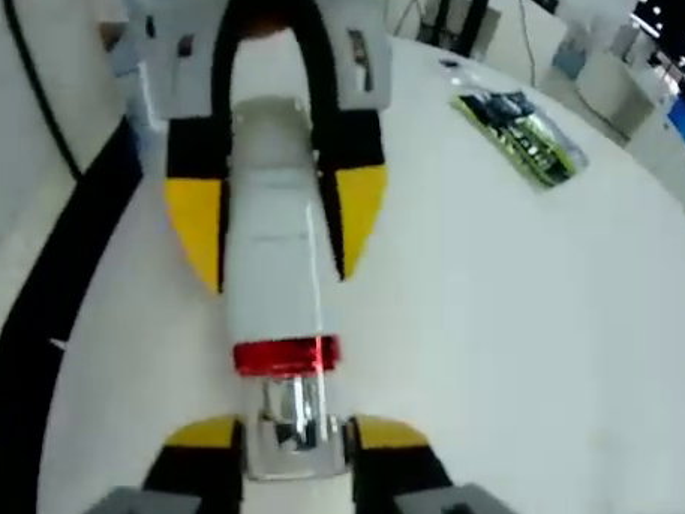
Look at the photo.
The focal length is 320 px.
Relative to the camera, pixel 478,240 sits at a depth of 6.9 inches.
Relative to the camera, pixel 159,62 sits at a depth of 3.1 inches.
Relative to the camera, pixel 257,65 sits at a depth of 9.2 inches.
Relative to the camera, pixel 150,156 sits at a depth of 6.7 inches.
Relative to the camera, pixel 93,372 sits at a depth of 4.2 inches.
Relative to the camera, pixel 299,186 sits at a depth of 4.4 inches.
